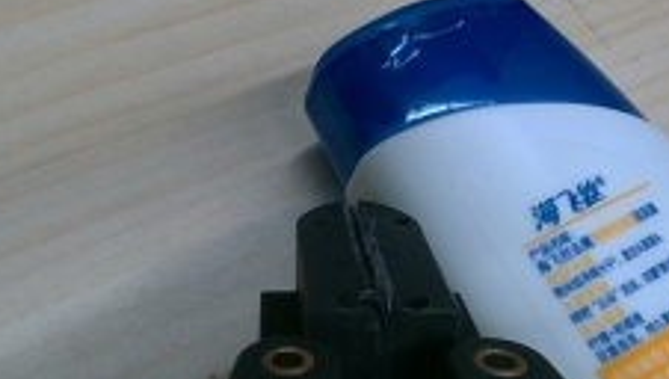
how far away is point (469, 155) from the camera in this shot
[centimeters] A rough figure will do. About 11 cm from the camera.
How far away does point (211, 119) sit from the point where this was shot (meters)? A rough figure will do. Roughly 0.14 m.
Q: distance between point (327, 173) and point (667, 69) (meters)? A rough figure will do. 0.09 m or so.
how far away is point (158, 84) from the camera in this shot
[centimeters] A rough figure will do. 14 cm.
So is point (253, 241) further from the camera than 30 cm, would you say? No
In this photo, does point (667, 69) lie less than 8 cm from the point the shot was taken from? No
